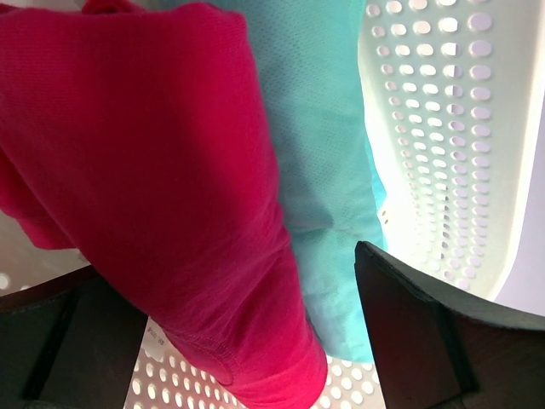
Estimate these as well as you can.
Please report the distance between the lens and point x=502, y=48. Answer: 13.5 cm
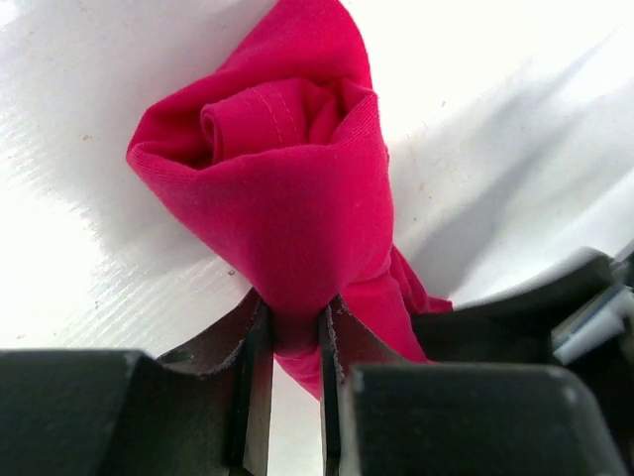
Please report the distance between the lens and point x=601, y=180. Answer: 28.9 cm
